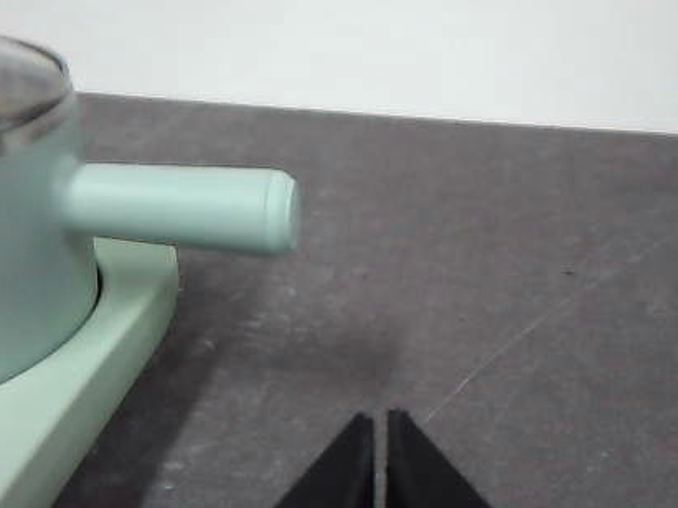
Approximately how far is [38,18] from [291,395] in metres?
0.55

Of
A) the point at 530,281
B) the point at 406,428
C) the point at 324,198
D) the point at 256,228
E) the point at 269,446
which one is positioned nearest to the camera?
the point at 406,428

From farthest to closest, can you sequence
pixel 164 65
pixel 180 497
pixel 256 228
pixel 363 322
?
pixel 164 65, pixel 363 322, pixel 180 497, pixel 256 228

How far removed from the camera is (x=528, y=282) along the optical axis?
43.8cm

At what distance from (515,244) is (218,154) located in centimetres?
26.4

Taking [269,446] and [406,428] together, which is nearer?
[406,428]

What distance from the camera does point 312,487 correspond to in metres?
0.10

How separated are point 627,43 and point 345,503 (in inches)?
26.01

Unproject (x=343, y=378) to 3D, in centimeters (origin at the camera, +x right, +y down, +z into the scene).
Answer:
(0.2, 6.0, 35.7)

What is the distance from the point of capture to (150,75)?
74.3cm

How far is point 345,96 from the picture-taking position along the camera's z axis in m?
0.72

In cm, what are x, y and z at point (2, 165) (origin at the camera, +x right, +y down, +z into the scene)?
(-10.5, -2.8, 24.1)

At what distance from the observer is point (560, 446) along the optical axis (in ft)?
1.04

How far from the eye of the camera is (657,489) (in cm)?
29.7

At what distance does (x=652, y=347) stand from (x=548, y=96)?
367mm

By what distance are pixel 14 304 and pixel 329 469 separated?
194 mm

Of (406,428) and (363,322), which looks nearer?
(406,428)

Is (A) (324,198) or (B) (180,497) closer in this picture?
(B) (180,497)

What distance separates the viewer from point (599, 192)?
564 mm

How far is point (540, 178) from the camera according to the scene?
58.1 cm

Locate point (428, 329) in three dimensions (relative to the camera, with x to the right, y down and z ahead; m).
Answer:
(0.048, 0.040, 0.395)

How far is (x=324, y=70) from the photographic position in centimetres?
71.3

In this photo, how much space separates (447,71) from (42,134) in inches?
19.73
